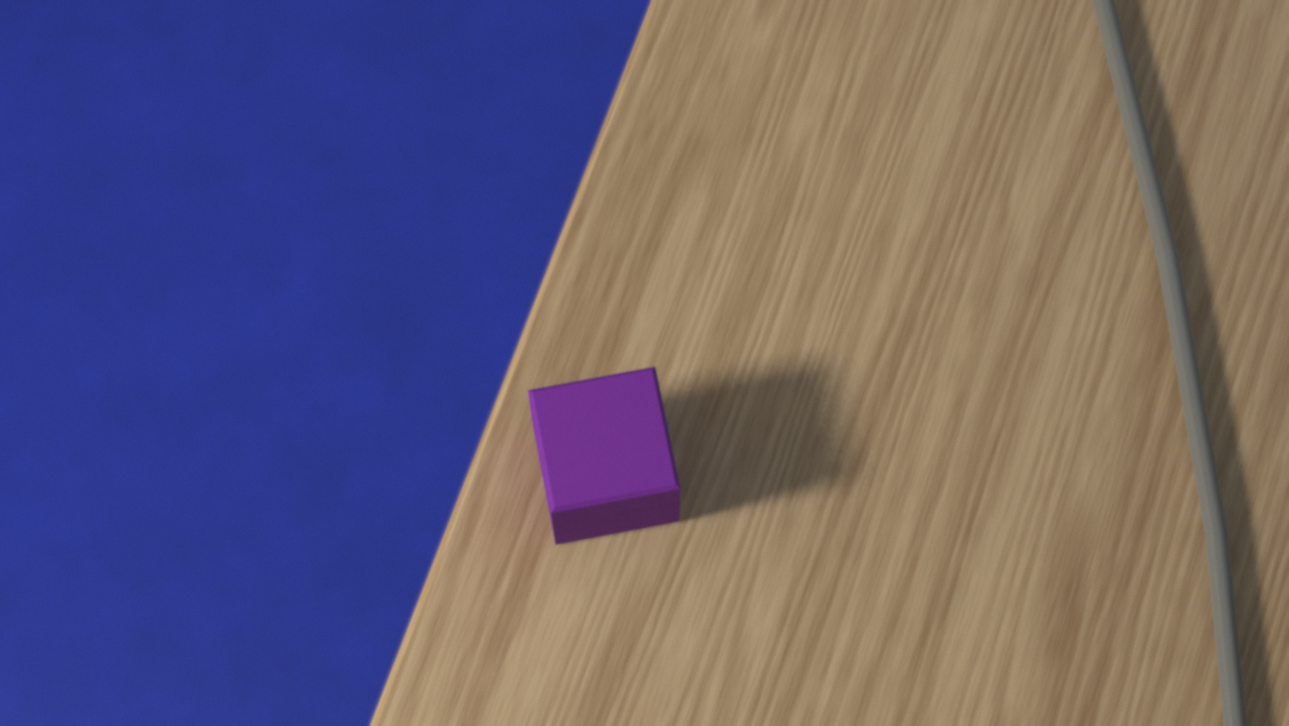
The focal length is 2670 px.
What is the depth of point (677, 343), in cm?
66.0
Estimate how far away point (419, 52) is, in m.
1.638
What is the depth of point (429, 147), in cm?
161.7
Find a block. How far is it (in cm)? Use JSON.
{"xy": [605, 455], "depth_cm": 61.9}
